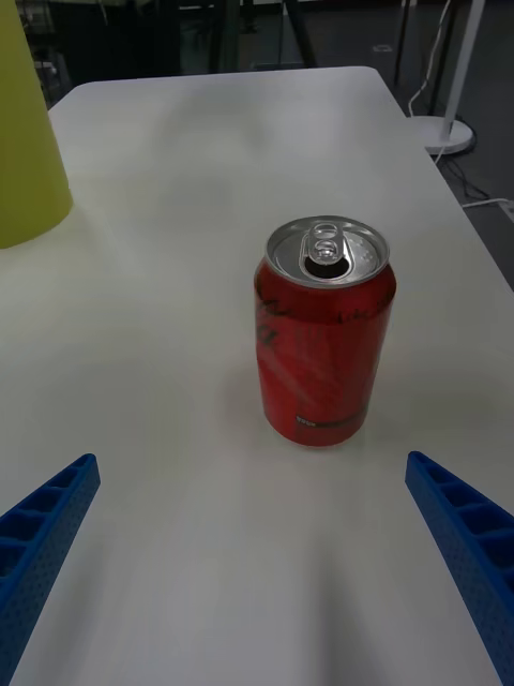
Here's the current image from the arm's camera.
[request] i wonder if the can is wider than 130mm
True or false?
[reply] False.
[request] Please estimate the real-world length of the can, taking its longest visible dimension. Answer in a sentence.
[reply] I'd guess 130mm.
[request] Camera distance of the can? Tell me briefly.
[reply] Somewhere near 185mm.
